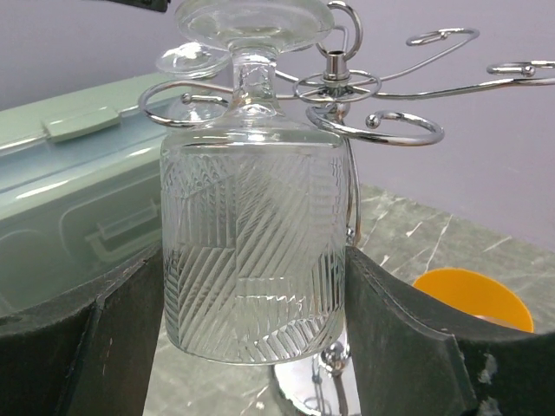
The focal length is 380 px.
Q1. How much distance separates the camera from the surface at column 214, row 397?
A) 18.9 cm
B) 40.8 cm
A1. B)

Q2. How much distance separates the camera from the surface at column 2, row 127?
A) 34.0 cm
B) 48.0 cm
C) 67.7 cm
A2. B)

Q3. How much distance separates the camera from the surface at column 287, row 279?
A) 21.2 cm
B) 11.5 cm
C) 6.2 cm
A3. B)

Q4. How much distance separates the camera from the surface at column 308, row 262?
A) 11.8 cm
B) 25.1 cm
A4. A)

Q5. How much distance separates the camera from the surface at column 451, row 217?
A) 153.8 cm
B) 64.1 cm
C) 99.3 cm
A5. B)

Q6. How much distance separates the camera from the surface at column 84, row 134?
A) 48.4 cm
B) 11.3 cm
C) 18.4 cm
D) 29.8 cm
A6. A)

